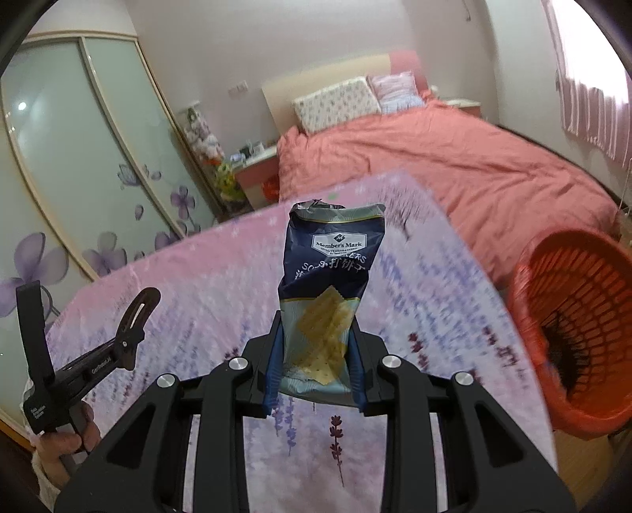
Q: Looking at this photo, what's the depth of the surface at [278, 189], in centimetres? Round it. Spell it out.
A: One hundred seventy-six centimetres.
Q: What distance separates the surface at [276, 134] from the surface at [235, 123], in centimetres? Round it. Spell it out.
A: Forty centimetres.
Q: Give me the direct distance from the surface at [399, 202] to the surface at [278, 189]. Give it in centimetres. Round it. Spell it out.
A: One hundred fifty-four centimetres.
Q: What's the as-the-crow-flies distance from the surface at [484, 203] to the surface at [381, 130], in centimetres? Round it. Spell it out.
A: One hundred six centimetres.
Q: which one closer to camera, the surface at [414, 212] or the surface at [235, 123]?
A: The surface at [414, 212].
